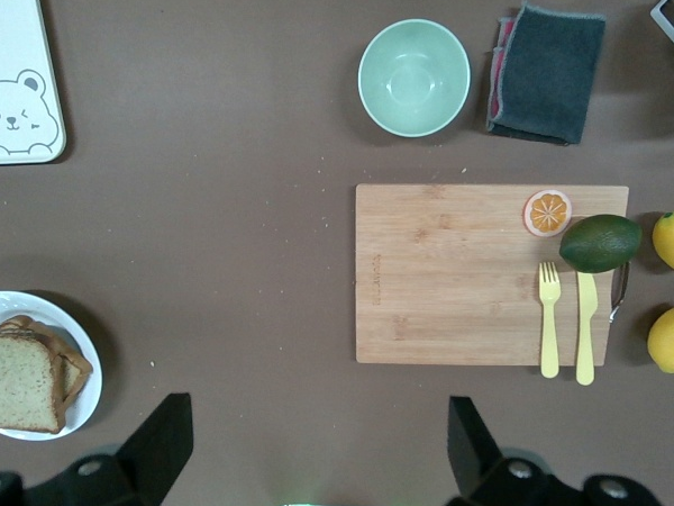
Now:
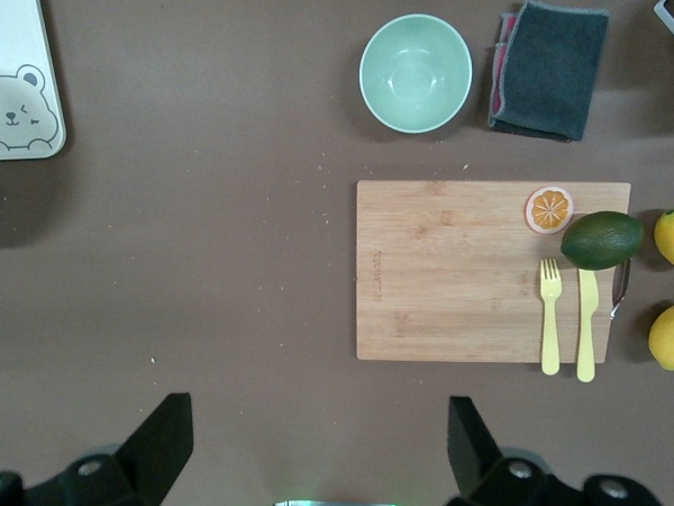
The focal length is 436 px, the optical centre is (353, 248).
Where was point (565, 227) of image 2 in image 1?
[564, 230]
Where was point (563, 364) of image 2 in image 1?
[562, 367]
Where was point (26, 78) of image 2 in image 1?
[27, 82]
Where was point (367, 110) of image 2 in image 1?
[366, 114]
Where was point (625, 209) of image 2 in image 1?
[623, 212]
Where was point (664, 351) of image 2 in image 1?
[663, 354]
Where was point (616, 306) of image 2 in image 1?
[615, 309]
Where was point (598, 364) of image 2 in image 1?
[597, 367]
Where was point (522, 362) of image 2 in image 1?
[522, 365]
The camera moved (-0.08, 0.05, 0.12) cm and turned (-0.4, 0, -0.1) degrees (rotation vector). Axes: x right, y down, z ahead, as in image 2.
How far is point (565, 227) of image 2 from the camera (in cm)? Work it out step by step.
In image 1: (564, 230)
Lens distortion: small
Corrected for the turn = (564, 230) rotated by (0.4, 0, 0.1) degrees = (564, 227)
Parallax in x = 564 - 565 = -1 px, too small to triangulate
Depth by eye ≈ 52.8 cm
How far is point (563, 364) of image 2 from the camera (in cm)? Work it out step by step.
In image 1: (562, 367)
Lens distortion: small
Corrected for the turn = (562, 367) rotated by (0.4, 0, 0.1) degrees = (561, 364)
Parallax in x = 561 - 563 = -2 px, too small to triangulate
Depth by eye ≈ 58.4 cm
